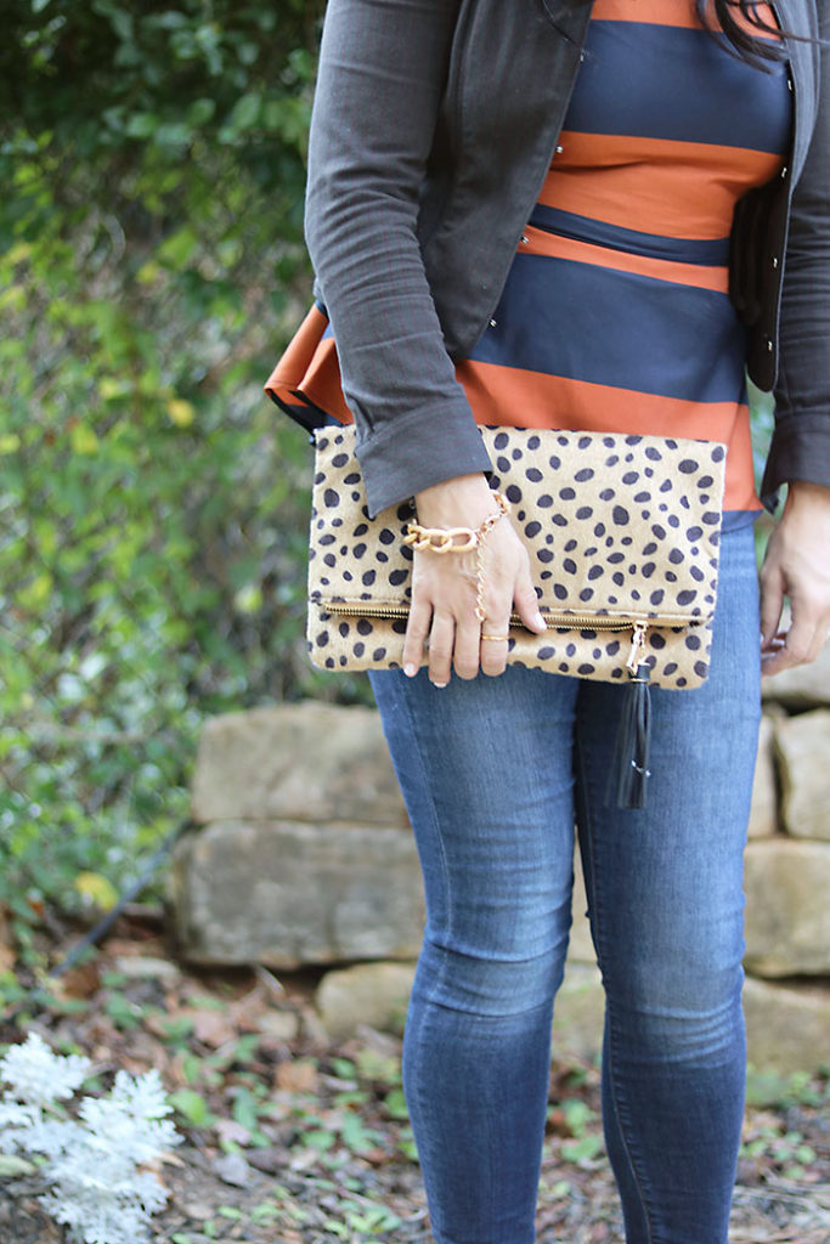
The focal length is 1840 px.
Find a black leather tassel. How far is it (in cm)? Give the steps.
Pixel: (633, 741)
Opposite edges: (628, 807), (638, 666)
Span in pixels = sqrt((638 - 628)**2 + (807 - 666)**2) = 141 px
Physical span ~ 10.1 cm
Distance from the camera = focal length * physical span / span in pixels = 1840 * 10.1 / 141 = 131.8 cm
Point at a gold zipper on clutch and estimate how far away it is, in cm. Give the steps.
Pixel: (515, 620)
Opposite edges: (321, 605), (698, 623)
Span in pixels = sqrt((698 - 321)**2 + (623 - 605)**2) = 377 px
Physical span ~ 26.8 cm
Distance from the camera = focal length * physical span / span in pixels = 1840 * 26.8 / 377 = 130.8 cm
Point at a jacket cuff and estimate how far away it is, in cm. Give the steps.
Pixel: (419, 453)
Opposite edges: (363, 478), (476, 428)
Span in pixels = sqrt((476 - 363)**2 + (478 - 428)**2) = 124 px
Physical span ~ 8.4 cm
Distance from the camera = focal length * physical span / span in pixels = 1840 * 8.4 / 124 = 124.6 cm
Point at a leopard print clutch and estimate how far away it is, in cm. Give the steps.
Pixel: (572, 538)
Opposite edges: (311, 561), (715, 550)
Span in pixels = sqrt((715 - 311)**2 + (561 - 550)**2) = 404 px
Physical span ~ 28.7 cm
Distance from the camera = focal length * physical span / span in pixels = 1840 * 28.7 / 404 = 130.7 cm
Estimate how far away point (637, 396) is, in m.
1.333
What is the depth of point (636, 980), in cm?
138.6
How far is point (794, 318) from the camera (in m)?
1.444
